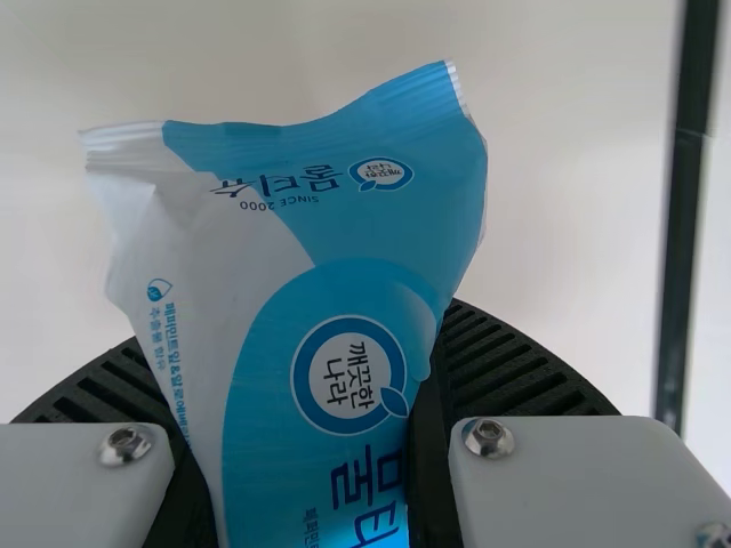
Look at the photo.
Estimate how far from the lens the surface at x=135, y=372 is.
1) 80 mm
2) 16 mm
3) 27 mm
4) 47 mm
1
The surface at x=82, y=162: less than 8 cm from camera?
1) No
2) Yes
1
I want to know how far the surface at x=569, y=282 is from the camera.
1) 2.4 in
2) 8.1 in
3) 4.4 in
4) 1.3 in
2
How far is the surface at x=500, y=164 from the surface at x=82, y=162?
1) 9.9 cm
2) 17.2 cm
2
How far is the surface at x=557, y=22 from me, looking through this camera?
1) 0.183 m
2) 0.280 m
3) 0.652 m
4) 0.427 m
1
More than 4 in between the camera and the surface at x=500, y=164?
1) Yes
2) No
1
